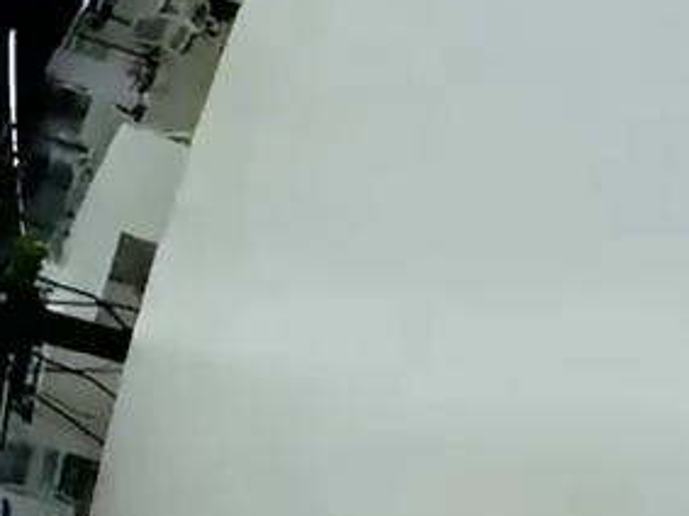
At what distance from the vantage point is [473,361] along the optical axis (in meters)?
0.115

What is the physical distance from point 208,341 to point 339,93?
0.141 m

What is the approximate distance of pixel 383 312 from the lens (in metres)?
0.148

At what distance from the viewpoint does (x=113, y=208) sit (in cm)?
170.5

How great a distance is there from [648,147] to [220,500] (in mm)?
193

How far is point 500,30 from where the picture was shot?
0.468 ft

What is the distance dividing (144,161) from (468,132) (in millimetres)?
1801

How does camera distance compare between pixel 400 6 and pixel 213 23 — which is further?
pixel 213 23

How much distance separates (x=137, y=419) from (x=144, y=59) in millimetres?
5407

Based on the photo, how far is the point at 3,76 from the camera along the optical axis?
4.324 m

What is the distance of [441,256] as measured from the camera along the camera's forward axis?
5.35 inches

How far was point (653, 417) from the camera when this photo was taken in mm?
74

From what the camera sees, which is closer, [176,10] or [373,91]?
[373,91]

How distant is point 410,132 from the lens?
0.168 meters

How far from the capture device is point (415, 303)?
0.454ft

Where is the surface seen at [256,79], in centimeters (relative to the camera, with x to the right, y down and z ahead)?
(-5.7, -12.8, 34.7)

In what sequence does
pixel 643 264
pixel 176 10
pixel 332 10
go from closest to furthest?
pixel 643 264 → pixel 332 10 → pixel 176 10

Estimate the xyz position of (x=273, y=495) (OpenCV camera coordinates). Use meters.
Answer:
(-0.022, 0.080, 0.160)

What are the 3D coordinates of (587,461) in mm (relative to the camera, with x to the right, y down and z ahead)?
(46, 34, 81)

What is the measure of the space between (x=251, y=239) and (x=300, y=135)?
57 millimetres

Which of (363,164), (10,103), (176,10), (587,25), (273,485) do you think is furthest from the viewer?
(10,103)

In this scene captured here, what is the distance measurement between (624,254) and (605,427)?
0.107ft

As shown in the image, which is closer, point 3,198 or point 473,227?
point 473,227
